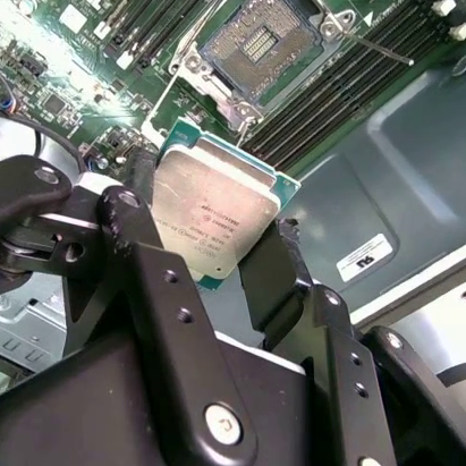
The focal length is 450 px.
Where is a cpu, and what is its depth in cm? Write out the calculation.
Pixel: (212, 217)
Opposite edges: (154, 173), (258, 238)
Apparent size = sqrt((258 - 154)^2 + (238 - 173)^2) = 123 px
True size ≈ 4.2 cm
Distance = focal length * true size / apparent size = 450 * 4.2 / 123 = 15.4 cm
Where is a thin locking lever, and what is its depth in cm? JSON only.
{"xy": [376, 47], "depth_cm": 27.1}
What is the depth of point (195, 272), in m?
0.16
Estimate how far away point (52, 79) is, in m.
0.30
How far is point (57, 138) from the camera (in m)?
0.31
